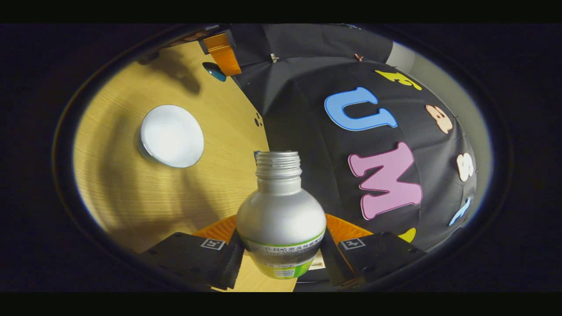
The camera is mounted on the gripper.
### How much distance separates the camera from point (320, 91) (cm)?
Somewhere near 68.8 cm.

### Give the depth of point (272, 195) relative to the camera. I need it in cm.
9.3 cm or so.

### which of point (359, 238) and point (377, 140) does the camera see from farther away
The farther one is point (377, 140).

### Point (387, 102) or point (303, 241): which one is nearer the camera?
That's point (303, 241).

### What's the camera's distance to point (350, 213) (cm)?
51.7 cm from the camera.

